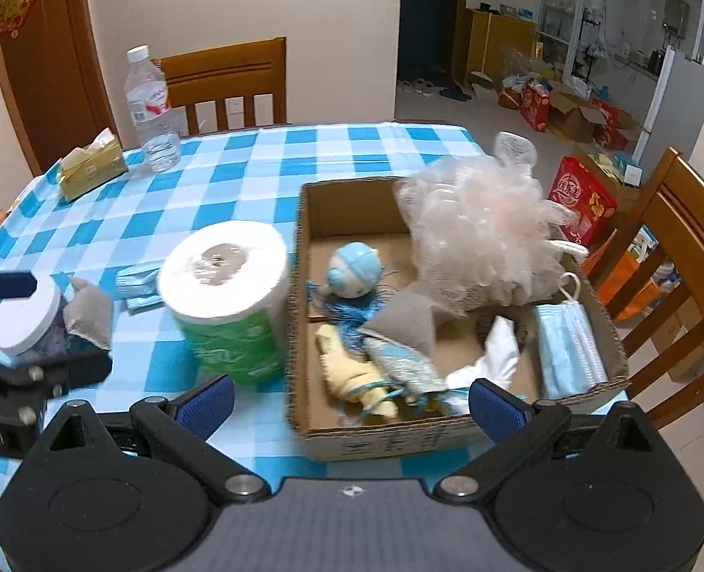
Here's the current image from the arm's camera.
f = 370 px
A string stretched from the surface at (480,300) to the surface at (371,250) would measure 10 cm.
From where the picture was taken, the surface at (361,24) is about 161 cm away.
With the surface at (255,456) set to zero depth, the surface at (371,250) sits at 6 cm.
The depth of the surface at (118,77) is 159 cm.
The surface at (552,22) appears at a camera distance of 262 cm.
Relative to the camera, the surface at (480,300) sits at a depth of 28 cm.
